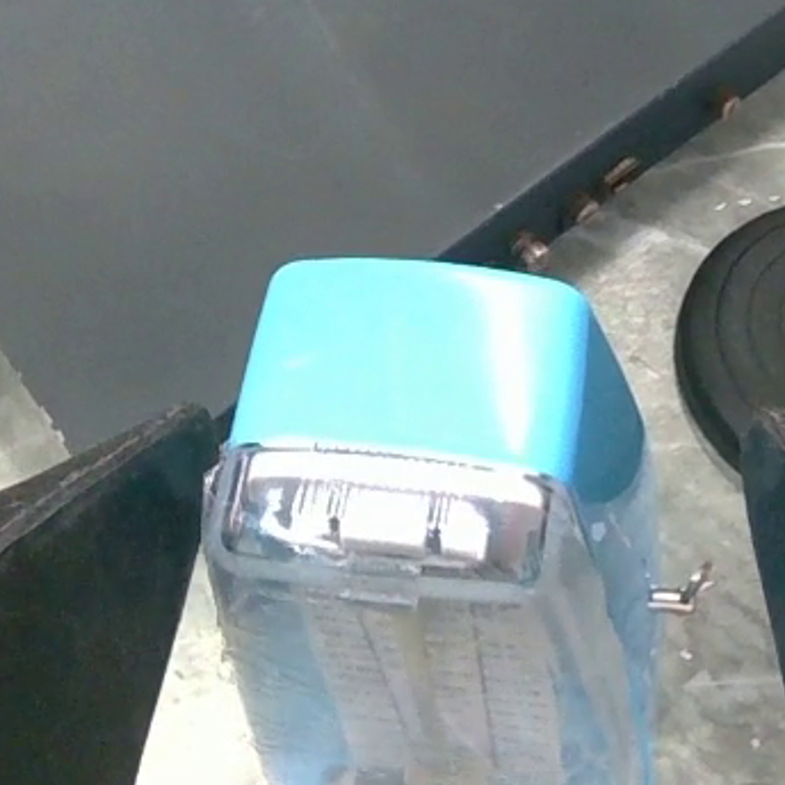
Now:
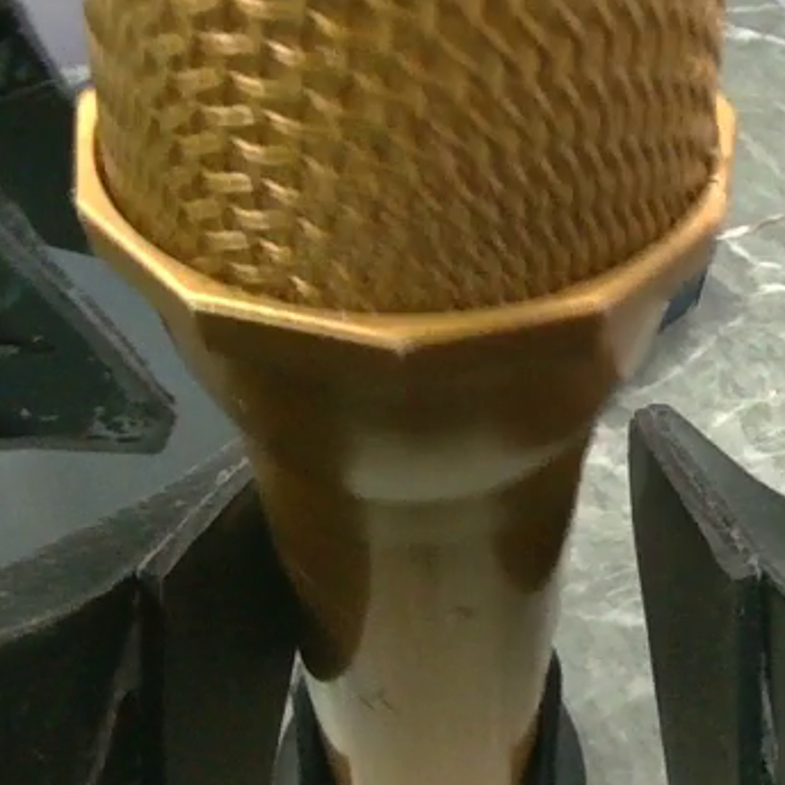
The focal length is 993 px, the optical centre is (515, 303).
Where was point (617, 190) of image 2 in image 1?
moved
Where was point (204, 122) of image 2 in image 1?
moved
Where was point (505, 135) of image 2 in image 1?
moved
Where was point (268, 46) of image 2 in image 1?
moved
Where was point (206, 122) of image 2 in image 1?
moved
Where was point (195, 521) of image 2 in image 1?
on the gripper
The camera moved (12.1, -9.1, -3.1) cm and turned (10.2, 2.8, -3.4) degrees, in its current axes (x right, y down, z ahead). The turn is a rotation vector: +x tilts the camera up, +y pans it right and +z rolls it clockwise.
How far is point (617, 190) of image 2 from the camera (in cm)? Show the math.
In image 1: it moved, so can't triangulate
Estimated depth: about 7.4 cm
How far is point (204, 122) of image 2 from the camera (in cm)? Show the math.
In image 1: it moved, so can't triangulate
Estimated depth: about 6.7 cm
